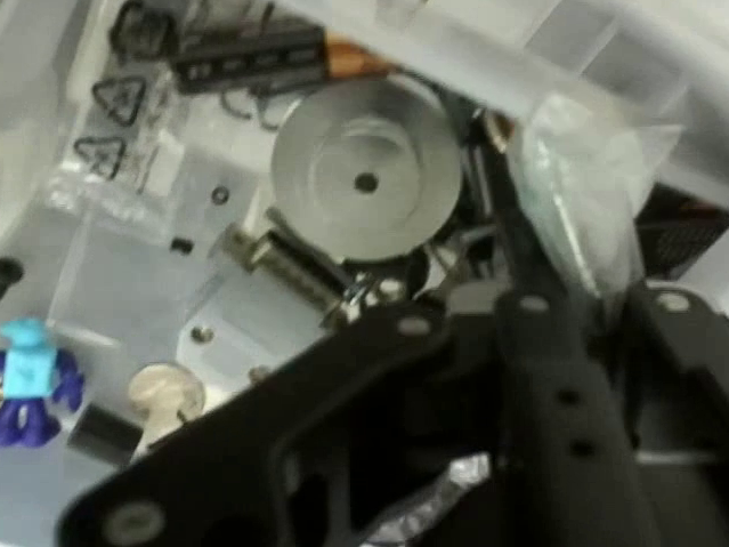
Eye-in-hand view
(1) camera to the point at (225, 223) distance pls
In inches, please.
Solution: 8.1
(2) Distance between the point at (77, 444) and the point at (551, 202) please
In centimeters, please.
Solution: 14.5
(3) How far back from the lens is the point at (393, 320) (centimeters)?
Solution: 12.1
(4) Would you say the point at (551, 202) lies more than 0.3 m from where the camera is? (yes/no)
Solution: No
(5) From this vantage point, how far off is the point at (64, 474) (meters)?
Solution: 0.228
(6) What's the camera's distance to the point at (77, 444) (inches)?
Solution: 9.1
